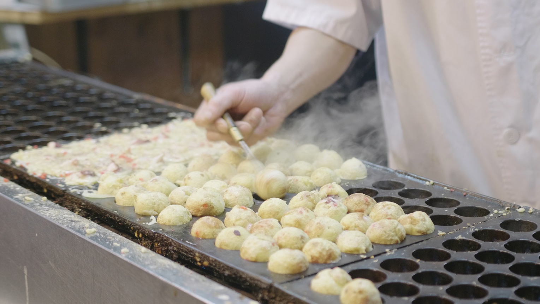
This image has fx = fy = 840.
- the empty mold hole at x=464, y=267 distance from lens: 89.8 centimeters
- true length of the round mold hole at x=466, y=291: 4.1 centimeters
- length (the round takoyaki ball at x=288, y=262): 4.1 centimeters
- the empty mold hole at x=464, y=267 size along longest axis: 4.2 centimeters
- lens-to-round mold hole at x=466, y=291 distance: 84.5 centimeters
